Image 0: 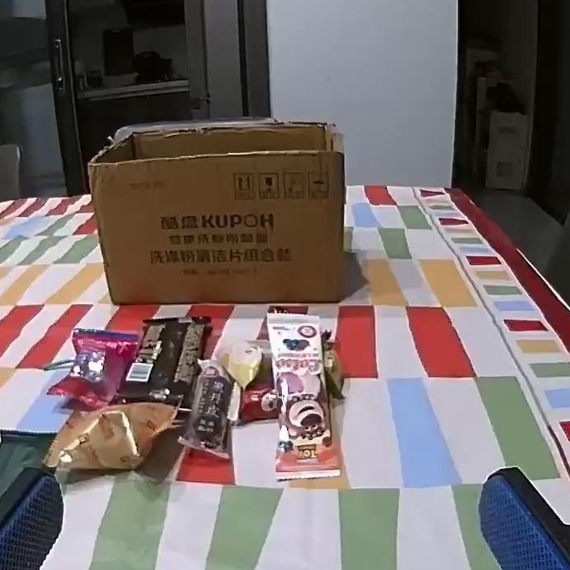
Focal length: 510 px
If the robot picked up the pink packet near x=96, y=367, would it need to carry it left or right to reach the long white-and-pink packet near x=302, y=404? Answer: Right.
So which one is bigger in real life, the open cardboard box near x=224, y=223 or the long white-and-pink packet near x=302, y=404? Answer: The open cardboard box.
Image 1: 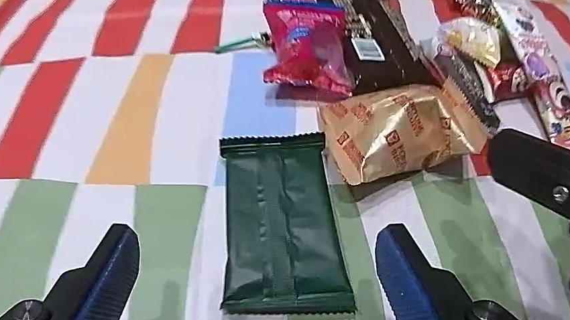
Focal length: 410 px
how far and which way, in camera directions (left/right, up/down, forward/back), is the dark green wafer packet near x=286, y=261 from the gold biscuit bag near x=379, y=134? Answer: Left: 1.8 inches, then down: 2.1 inches, then back: 0.8 inches.
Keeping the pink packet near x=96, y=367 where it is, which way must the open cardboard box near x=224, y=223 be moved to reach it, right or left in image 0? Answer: Left.
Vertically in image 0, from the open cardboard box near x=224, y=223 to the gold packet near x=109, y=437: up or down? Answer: Down.
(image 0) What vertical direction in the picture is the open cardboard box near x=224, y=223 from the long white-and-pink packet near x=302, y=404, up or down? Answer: Up.
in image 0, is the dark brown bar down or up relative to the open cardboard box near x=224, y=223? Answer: Down.
